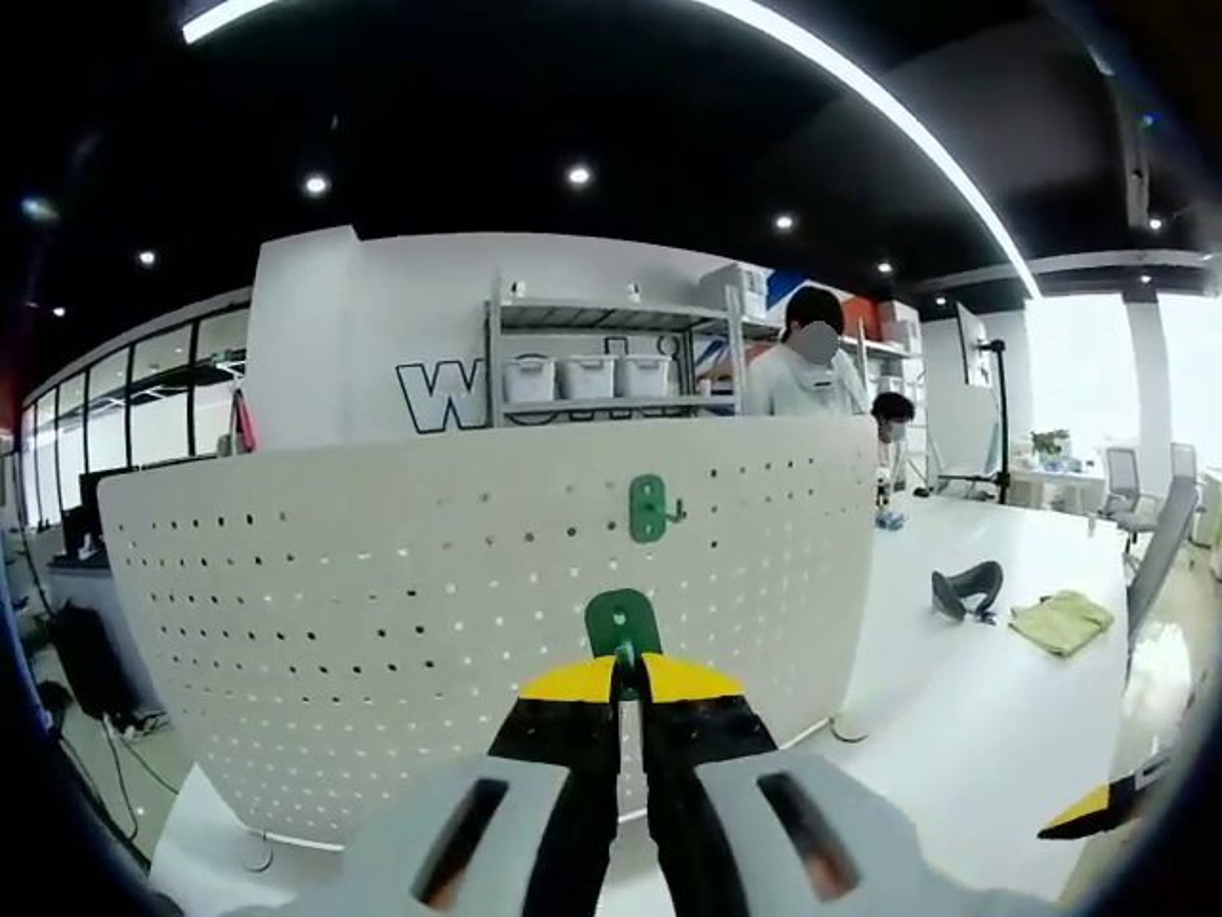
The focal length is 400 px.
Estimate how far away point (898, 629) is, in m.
0.550
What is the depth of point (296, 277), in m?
1.735
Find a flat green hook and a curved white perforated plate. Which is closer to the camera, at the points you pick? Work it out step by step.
Flat green hook: pixel (621, 621), depth ≈ 13.4 cm
Curved white perforated plate: pixel (382, 610), depth ≈ 20.1 cm
Depths: 13.4 < 20.1
Closer to the camera: flat green hook
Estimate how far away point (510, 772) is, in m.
0.055
